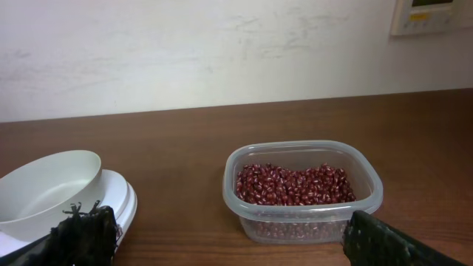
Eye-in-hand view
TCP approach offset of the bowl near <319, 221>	3.7 inches
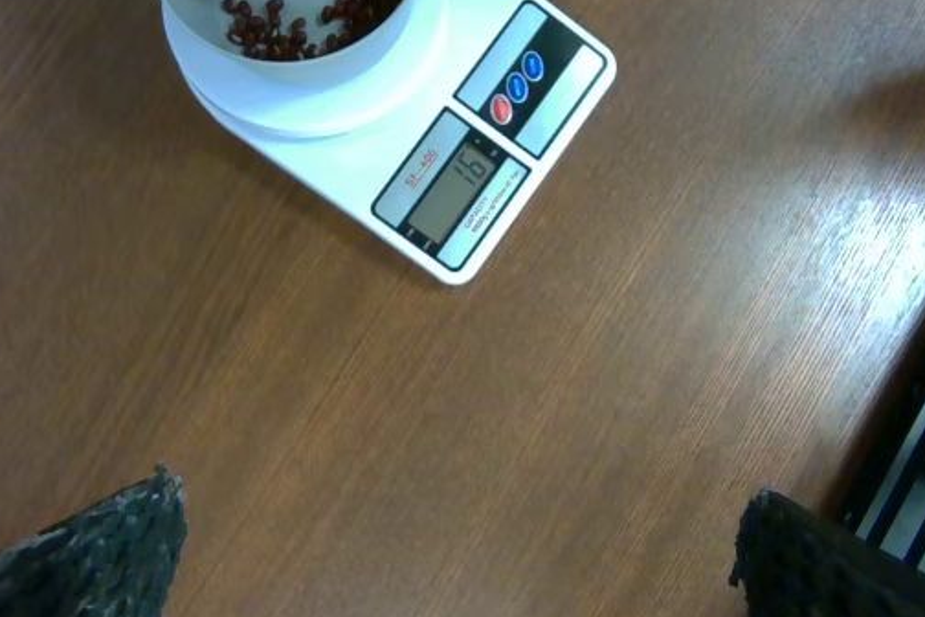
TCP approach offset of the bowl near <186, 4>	8.4 inches
